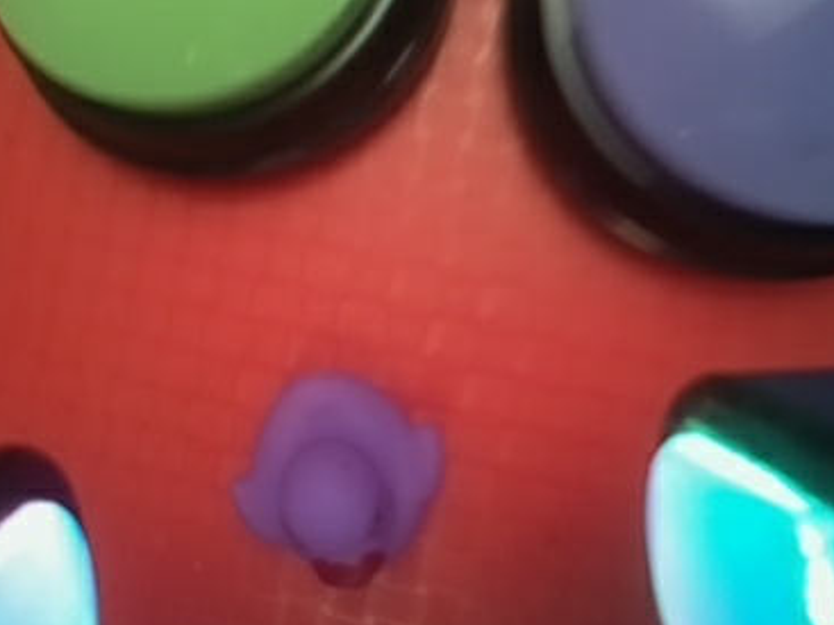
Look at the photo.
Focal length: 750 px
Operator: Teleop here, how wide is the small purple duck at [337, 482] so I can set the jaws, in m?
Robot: 0.032m
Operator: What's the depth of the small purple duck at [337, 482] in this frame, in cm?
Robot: 11.7cm
